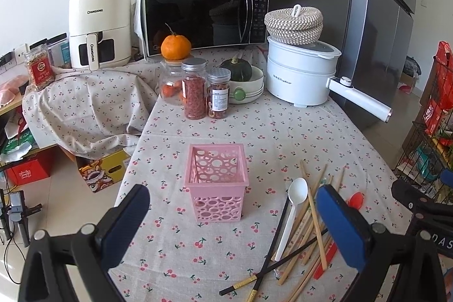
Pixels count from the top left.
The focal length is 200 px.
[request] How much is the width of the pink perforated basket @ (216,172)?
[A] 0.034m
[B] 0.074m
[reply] B
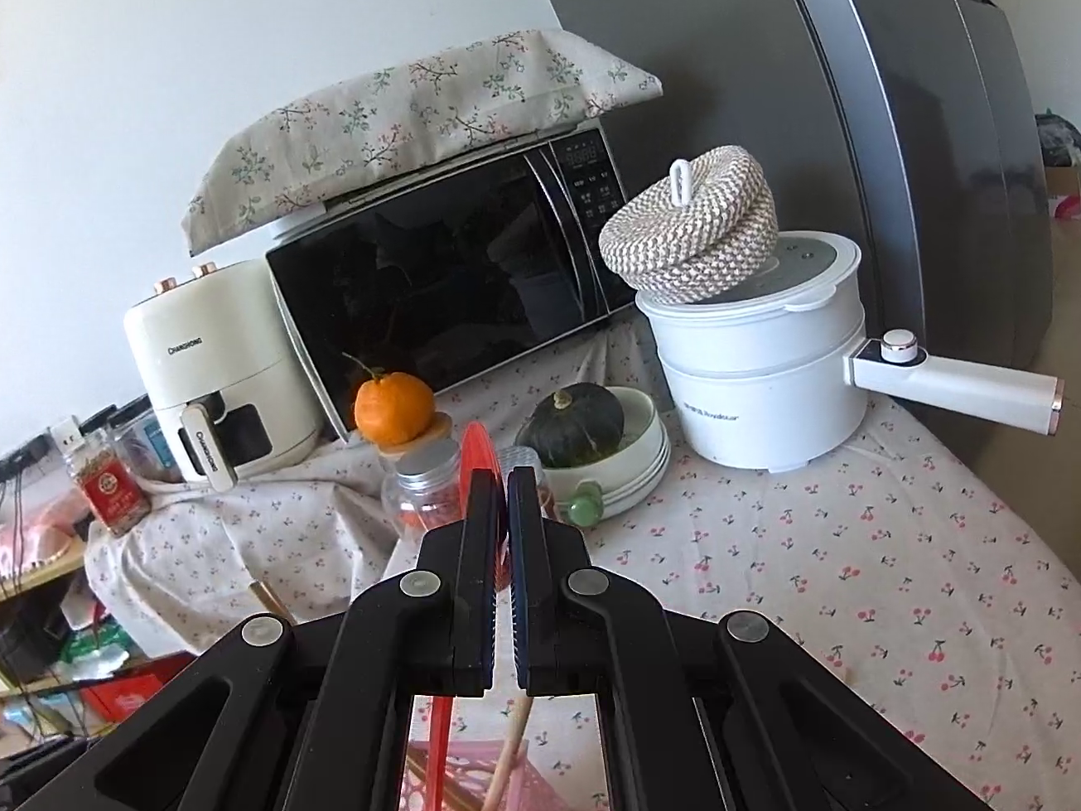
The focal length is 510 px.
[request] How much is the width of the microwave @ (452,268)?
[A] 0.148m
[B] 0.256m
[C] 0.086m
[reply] B
